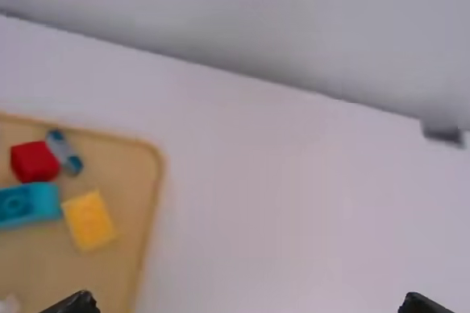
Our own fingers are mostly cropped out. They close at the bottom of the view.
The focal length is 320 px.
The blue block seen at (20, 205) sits 266 millimeters from the gripper's fingertips.
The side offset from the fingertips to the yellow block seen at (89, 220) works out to 139 millimeters to the left.
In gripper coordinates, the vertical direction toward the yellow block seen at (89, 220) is down.
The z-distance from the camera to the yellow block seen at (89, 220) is 278 millimeters.
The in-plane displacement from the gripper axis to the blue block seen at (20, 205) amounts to 197 millimeters to the left and 54 millimeters down.
